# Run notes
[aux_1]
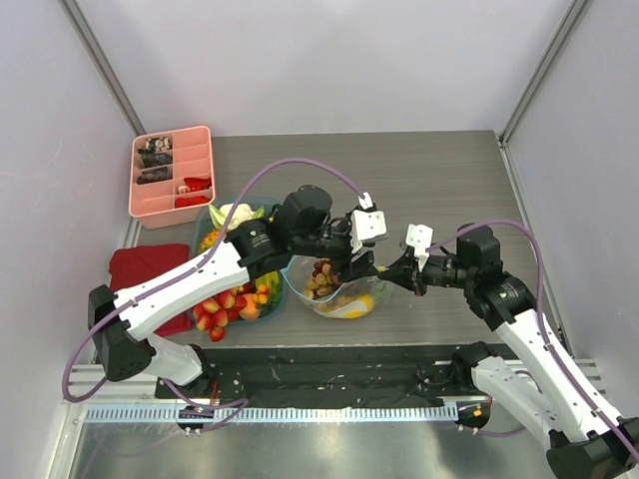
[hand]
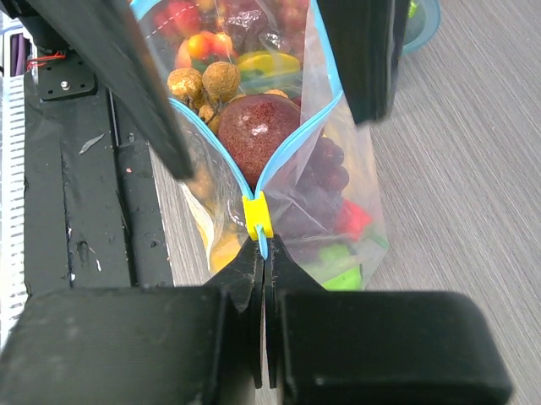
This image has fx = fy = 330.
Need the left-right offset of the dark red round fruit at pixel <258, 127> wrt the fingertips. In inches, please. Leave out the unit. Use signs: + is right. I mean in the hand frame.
-0.2
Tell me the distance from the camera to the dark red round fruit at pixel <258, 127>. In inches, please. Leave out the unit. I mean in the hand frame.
7.6
